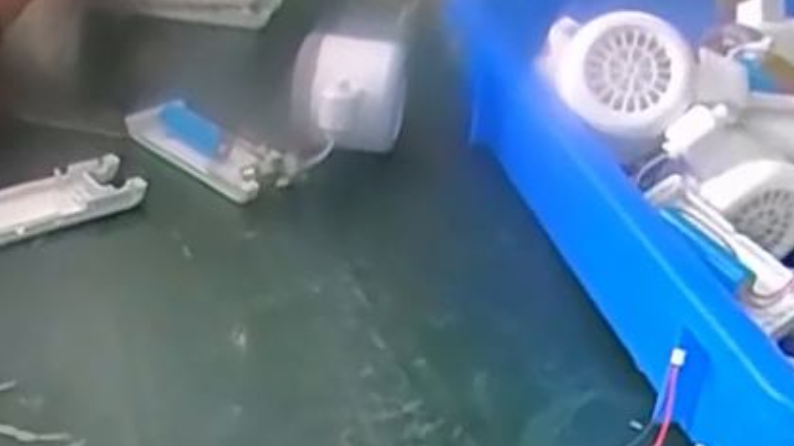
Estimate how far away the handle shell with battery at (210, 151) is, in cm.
59.0
